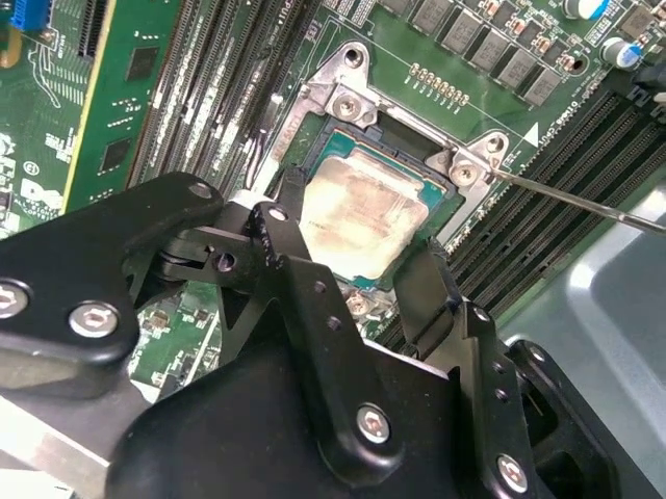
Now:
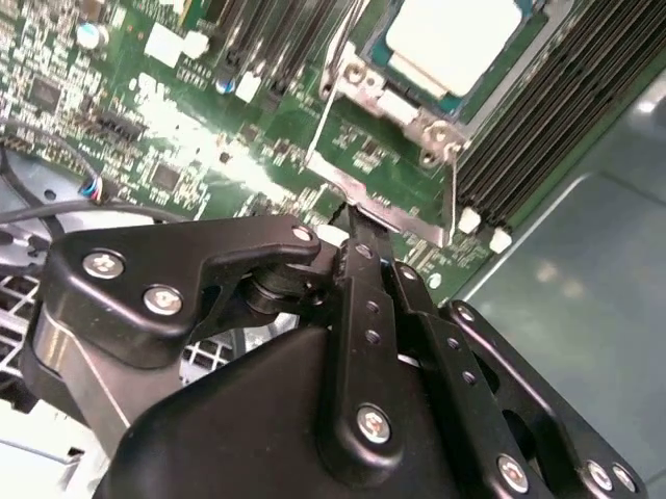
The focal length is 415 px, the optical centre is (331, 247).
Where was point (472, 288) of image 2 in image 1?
hidden
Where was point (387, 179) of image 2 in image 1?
hidden
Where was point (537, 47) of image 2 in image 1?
[457, 222]
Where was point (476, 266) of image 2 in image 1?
hidden
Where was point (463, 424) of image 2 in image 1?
on the gripper
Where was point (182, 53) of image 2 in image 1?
hidden
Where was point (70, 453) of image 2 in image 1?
out of view
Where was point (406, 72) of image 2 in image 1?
hidden
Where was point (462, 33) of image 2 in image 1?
[364, 227]
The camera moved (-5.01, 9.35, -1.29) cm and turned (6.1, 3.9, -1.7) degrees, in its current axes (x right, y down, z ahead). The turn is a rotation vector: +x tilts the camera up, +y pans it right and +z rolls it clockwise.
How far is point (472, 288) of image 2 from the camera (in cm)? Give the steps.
In image 1: hidden, so can't triangulate
Depth by eye ≈ 22.4 cm
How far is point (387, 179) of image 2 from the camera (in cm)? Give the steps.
In image 1: hidden, so can't triangulate
Depth by eye ≈ 19.9 cm
